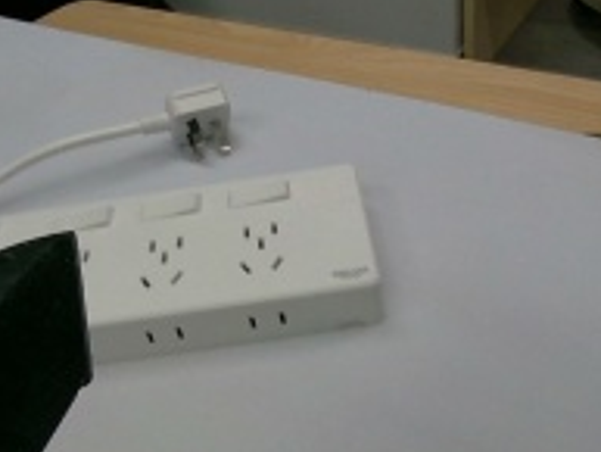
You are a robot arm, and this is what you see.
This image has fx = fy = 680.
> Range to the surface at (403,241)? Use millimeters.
~328 mm
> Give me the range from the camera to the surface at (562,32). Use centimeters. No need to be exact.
~172 cm
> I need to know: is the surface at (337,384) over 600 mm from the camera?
no
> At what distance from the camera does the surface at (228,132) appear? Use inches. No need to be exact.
~16 in
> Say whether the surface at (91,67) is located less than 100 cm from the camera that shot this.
yes
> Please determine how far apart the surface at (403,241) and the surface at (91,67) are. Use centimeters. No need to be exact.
~32 cm
